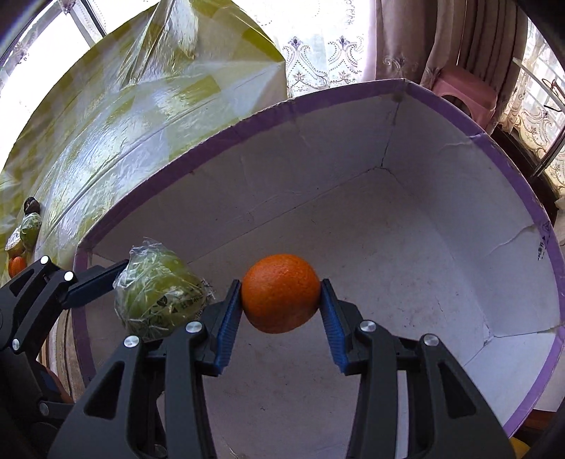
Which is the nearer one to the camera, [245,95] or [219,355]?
[219,355]

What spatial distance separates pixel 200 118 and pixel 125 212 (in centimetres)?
9.1

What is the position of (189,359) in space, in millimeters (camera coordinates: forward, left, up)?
(60, 31, -43)

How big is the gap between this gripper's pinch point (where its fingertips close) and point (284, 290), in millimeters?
31

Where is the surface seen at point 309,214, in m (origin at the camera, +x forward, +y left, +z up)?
(0.218, -0.029, 0.018)

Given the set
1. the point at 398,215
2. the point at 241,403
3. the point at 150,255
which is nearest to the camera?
the point at 150,255

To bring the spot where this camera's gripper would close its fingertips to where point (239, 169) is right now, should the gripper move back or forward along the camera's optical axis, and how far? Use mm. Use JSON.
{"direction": "forward", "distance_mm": 22}

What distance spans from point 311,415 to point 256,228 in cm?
19.3

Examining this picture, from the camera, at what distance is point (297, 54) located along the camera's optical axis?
2.264 ft

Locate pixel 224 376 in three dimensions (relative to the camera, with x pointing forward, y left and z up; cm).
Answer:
(17.0, 5.4, -13.6)

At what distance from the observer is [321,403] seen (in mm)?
146

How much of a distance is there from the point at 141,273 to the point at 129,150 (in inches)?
5.18

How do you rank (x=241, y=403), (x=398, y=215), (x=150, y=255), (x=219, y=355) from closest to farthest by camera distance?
(x=219, y=355) → (x=150, y=255) → (x=241, y=403) → (x=398, y=215)

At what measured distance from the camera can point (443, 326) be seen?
0.148 meters

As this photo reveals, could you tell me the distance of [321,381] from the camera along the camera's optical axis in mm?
155

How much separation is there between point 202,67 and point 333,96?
169mm

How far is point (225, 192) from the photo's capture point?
16.3 cm

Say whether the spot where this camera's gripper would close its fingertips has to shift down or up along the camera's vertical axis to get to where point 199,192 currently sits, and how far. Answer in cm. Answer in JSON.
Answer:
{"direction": "up", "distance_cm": 6.6}

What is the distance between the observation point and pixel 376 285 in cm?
17.9

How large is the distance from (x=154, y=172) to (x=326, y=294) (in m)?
0.137

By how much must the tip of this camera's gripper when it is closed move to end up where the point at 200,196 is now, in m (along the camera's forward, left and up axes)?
(0.024, 0.062, 0.064)

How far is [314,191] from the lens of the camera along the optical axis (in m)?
0.215

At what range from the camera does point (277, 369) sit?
0.166 meters

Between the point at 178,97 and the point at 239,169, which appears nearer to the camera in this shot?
the point at 239,169

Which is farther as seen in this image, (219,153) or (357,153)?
(357,153)

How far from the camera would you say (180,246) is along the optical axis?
0.187 meters

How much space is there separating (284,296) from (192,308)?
0.165 feet
